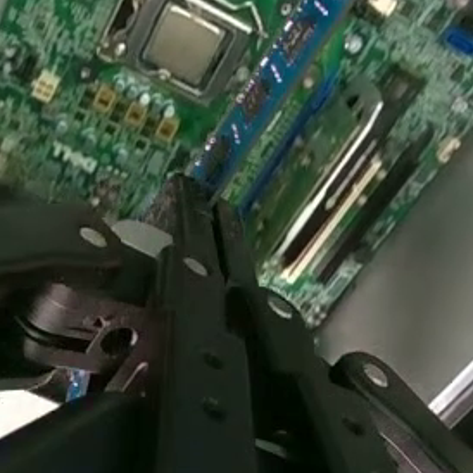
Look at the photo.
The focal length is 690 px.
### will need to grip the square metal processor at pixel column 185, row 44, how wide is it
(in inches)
1.4

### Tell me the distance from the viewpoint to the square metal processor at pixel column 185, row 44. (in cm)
34.2

